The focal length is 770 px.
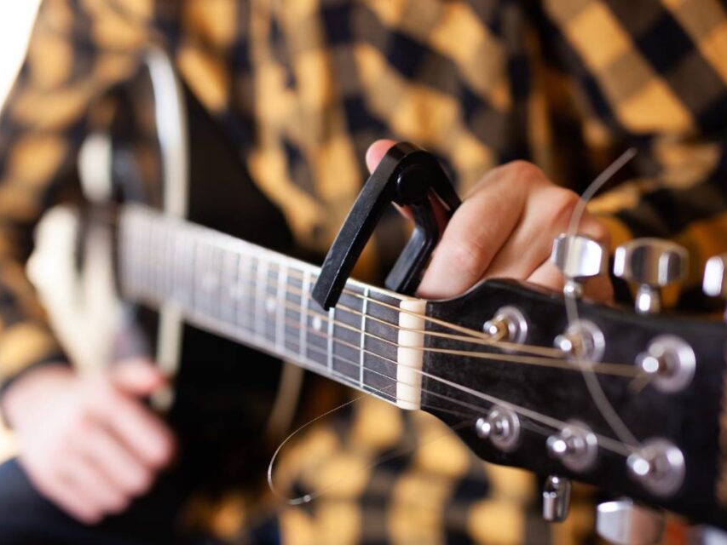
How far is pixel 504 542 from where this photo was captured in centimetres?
56

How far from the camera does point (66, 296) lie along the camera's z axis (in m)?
0.99

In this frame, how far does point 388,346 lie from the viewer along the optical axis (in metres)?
0.38

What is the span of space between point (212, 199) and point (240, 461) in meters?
0.26

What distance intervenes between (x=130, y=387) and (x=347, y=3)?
395mm

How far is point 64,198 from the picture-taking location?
88 centimetres

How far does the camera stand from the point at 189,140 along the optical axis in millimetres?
759

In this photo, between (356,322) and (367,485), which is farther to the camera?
(367,485)

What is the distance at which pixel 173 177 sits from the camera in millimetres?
754

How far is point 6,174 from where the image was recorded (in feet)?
2.74

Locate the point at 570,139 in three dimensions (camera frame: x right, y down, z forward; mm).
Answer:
(150, -97, 562)

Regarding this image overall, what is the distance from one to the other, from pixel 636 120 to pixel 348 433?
0.34 meters

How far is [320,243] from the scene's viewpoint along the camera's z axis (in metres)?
0.67

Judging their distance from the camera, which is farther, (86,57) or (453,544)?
(86,57)

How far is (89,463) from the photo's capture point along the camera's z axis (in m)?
0.67

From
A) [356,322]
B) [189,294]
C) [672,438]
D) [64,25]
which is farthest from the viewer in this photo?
[64,25]

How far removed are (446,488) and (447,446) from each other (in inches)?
1.2

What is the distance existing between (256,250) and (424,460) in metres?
0.21

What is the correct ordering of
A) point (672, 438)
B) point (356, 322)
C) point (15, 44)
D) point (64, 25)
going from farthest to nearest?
point (15, 44) → point (64, 25) → point (356, 322) → point (672, 438)

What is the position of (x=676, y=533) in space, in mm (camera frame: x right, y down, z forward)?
(119, 100, 297)

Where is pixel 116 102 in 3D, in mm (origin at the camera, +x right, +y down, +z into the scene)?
(-279, -192, 858)

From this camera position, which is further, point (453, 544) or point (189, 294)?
point (189, 294)

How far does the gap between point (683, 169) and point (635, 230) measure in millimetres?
107
